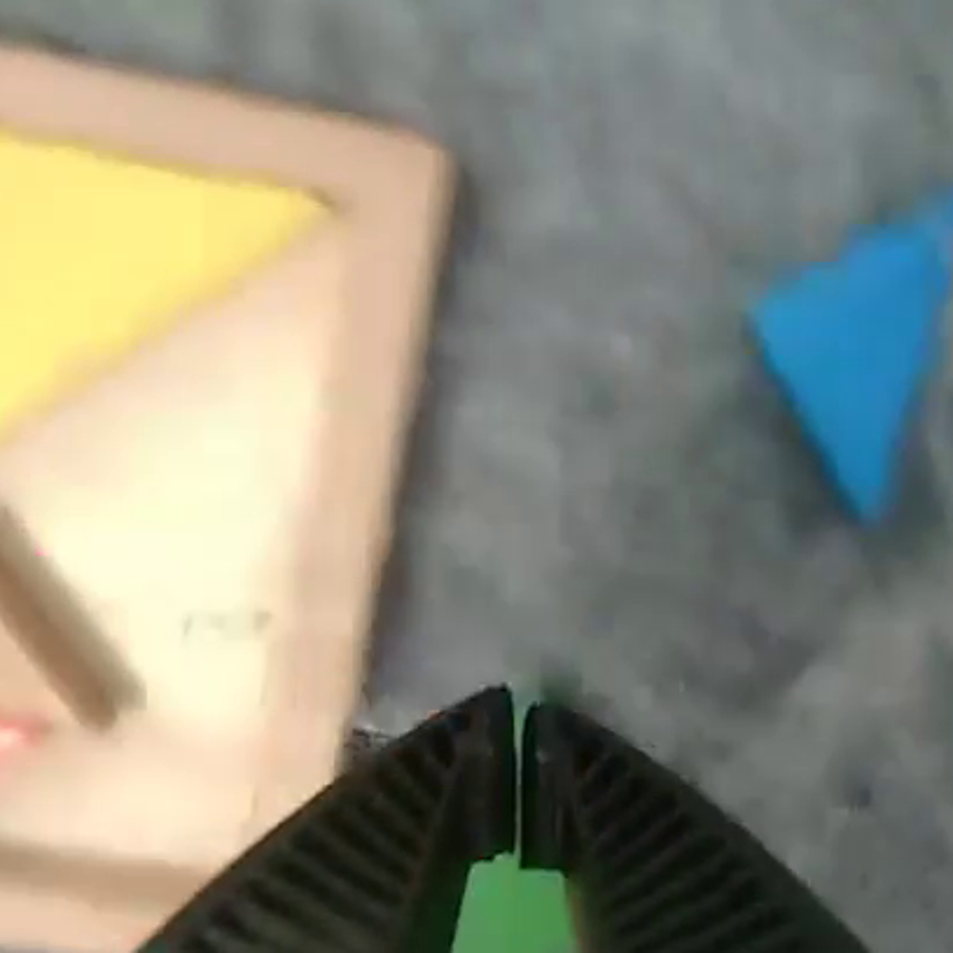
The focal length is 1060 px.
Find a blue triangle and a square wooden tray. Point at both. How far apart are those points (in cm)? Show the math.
Blue triangle: at (849, 328), depth ≈ 14.2 cm
Square wooden tray: at (185, 526), depth ≈ 15.0 cm
Offset across the image ≈ 9.5 cm
Depth offset = 15.0 − 14.2 = 0.8 cm
Total distance = √(offset across the image² + depth offset²) = √(9.5² + 0.8²) = 9.5 cm
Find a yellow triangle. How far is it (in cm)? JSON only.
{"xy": [3, 262], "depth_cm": 14.1}
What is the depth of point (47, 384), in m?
0.145
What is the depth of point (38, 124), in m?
0.137
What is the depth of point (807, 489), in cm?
15.4
